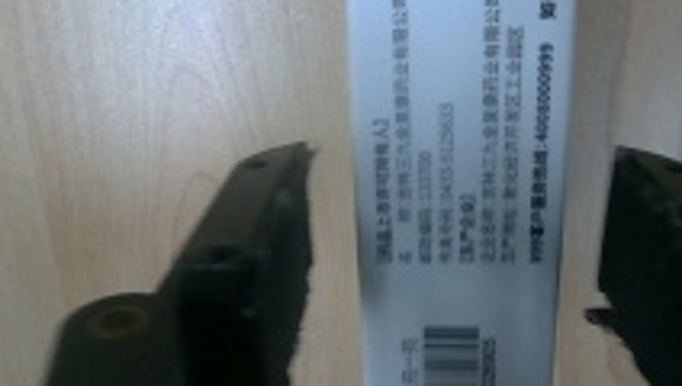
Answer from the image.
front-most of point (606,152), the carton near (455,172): The carton near (455,172).
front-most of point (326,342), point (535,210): Point (535,210).
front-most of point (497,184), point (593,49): Point (497,184).
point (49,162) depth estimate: 8in.
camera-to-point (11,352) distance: 9in.
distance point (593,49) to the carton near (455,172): 5in.
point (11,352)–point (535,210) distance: 8in.
